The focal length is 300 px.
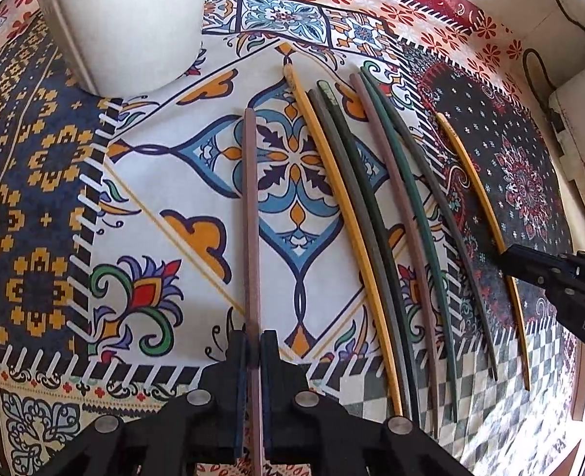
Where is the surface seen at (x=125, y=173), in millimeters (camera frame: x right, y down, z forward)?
(-80, -34, 128)

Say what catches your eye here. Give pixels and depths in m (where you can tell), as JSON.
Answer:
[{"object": "tablecloth", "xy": [11, 194], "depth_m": 0.106}, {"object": "white bucket", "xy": [128, 19]}, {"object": "pink chopstick", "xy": [253, 224], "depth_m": 0.138}]

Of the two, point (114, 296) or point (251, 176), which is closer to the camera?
point (114, 296)

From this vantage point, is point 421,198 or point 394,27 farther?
point 394,27

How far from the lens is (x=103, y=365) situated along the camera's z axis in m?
0.10

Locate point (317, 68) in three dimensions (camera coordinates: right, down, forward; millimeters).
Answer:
(20, -114, 179)

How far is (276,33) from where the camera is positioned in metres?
0.18

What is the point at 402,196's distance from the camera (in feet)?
0.54

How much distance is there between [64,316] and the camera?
4.09 inches

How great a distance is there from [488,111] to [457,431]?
0.29 metres

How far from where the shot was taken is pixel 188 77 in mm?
152

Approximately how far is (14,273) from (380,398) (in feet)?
0.66

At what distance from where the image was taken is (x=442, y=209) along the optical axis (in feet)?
0.58

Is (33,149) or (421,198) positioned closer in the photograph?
(33,149)

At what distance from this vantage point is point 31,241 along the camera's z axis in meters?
0.11

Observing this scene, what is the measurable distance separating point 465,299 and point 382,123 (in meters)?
0.12

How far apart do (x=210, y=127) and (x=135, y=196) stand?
0.175 feet

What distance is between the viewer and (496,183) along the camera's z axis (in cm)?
20.9
